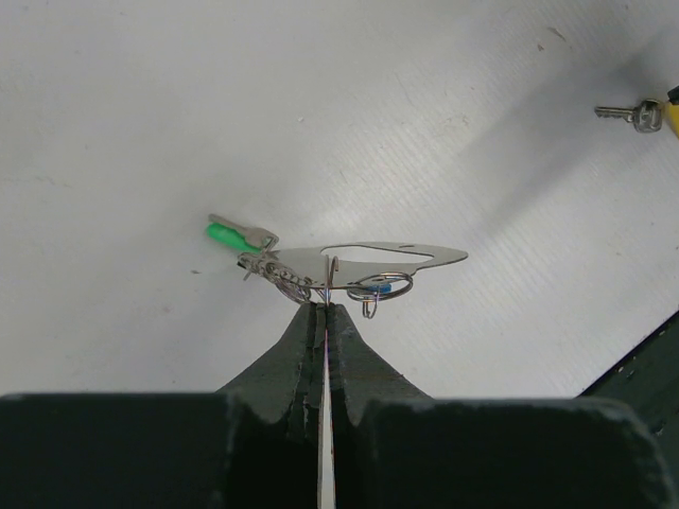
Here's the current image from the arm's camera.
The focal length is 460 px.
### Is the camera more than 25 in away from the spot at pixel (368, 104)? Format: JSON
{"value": false}

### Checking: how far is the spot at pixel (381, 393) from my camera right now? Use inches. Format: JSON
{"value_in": 3.1}

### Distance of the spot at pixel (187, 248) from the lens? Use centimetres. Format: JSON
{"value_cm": 33.9}

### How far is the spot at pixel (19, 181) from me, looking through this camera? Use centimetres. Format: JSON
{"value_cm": 32.6}

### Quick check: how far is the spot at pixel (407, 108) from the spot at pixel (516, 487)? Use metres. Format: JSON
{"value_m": 0.337}

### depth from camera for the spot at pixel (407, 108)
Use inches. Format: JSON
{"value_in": 13.4}

